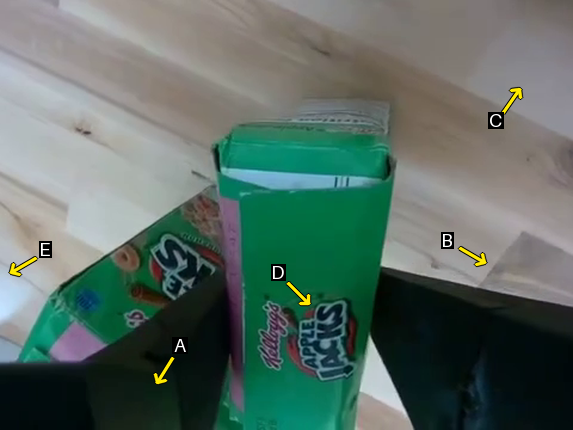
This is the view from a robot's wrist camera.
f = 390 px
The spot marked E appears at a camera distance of 282 millimetres.
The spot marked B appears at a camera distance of 196 millimetres.
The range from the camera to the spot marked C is 168 millimetres.
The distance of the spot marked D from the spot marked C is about 146 millimetres.
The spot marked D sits 81 millimetres from the camera.
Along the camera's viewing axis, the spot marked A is 51 millimetres out.
